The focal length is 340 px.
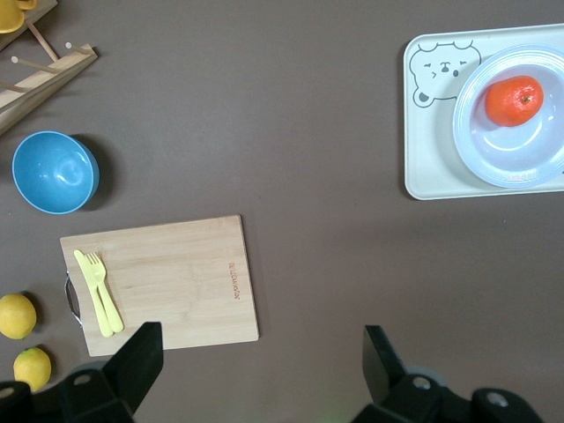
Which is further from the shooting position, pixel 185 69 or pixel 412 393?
pixel 185 69

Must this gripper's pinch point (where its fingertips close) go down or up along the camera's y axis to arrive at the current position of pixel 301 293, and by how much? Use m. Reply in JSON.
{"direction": "down", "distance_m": 0.083}

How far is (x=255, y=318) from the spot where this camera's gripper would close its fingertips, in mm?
485

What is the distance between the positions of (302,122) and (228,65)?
0.502ft

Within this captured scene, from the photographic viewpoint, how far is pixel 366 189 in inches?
23.34

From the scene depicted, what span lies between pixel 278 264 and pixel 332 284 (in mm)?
105

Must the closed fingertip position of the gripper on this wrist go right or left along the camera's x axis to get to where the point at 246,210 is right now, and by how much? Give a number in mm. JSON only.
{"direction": "left", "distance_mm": 58}

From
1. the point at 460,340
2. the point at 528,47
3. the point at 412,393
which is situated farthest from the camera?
the point at 460,340

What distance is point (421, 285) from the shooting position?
62.0 centimetres

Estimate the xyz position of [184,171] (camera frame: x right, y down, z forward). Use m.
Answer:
(-0.175, -0.077, 0.595)

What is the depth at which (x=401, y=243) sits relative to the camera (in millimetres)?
608

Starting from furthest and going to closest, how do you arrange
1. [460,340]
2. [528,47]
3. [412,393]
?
[460,340]
[528,47]
[412,393]

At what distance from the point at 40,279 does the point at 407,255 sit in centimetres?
68.2

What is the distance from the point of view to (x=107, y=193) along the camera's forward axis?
0.61m

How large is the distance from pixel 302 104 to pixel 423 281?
1.249ft

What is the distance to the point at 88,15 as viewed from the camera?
1.820 feet

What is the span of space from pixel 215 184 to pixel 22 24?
37.8 centimetres

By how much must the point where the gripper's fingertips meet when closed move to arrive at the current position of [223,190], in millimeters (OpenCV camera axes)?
(-97, -105, 435)

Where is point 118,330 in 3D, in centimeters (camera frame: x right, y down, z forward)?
(-31.0, 21.4, 63.2)

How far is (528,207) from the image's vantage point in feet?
1.93

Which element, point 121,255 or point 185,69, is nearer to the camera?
point 185,69

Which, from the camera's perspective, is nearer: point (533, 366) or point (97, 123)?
point (97, 123)

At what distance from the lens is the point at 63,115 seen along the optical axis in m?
0.58

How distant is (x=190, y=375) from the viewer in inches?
26.18

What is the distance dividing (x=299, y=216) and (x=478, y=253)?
0.33 metres

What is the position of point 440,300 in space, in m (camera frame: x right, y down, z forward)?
(0.285, 0.156, 0.624)

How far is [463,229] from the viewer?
60.0cm
